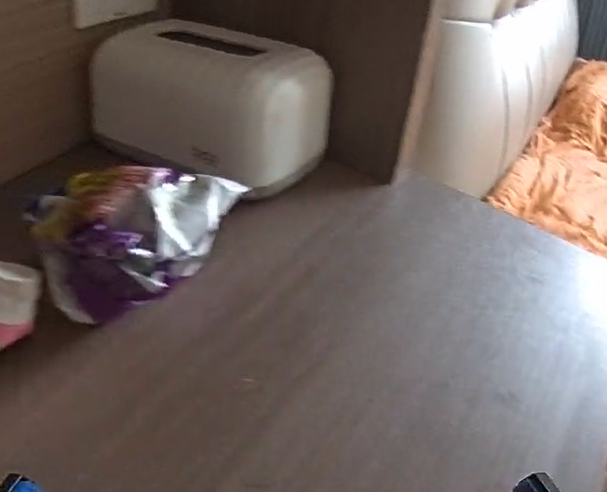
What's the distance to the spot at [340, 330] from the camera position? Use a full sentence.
The spot at [340, 330] appears at a camera distance of 30.7 centimeters.
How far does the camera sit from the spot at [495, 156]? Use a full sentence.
The camera is separated from the spot at [495, 156] by 83.3 centimeters.
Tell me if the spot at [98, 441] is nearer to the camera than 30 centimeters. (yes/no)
yes
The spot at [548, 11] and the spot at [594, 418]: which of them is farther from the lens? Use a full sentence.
Between the spot at [548, 11] and the spot at [594, 418], the object deeper in the scene is the spot at [548, 11].
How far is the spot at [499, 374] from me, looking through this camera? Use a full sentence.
The spot at [499, 374] lies at roughly 29.6 centimeters from the camera.
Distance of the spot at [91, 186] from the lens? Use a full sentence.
Relative to the camera, the spot at [91, 186] sits at a depth of 28.1 centimeters.
